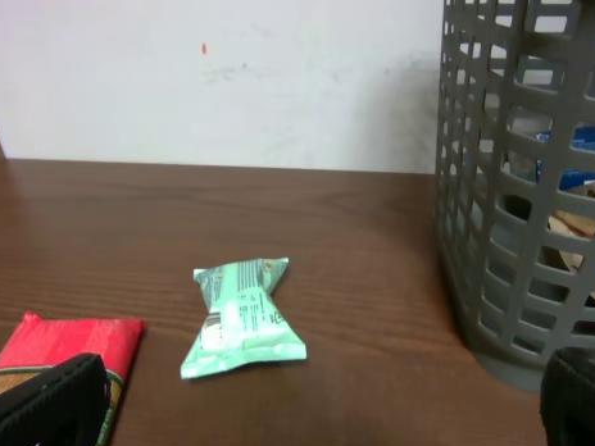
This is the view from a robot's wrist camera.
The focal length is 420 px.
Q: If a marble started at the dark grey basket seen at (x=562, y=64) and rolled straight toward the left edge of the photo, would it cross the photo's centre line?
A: yes
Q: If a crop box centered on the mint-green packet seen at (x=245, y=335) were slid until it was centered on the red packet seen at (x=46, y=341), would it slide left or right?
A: left
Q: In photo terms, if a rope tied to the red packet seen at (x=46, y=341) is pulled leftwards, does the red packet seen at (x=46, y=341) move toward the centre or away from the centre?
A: away from the centre
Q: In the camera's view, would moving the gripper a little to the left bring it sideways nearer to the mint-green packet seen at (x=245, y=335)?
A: yes
